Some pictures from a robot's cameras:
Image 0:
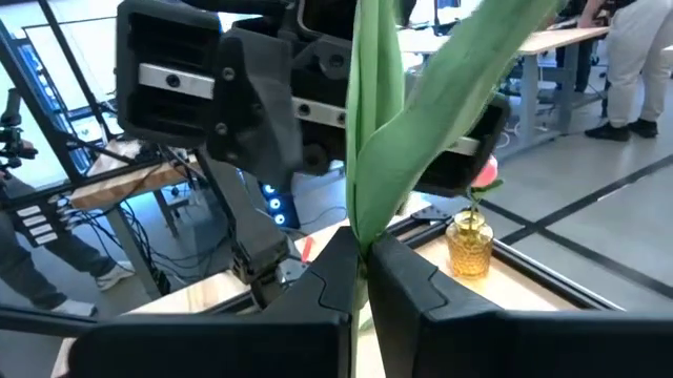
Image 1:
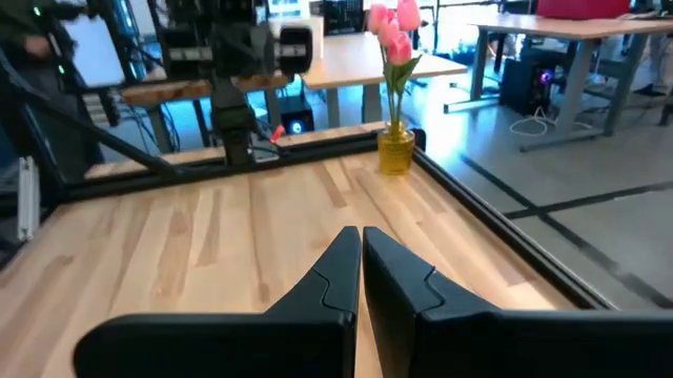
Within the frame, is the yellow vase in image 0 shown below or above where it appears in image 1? below
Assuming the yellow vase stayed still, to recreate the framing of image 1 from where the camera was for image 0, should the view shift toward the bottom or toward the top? toward the bottom
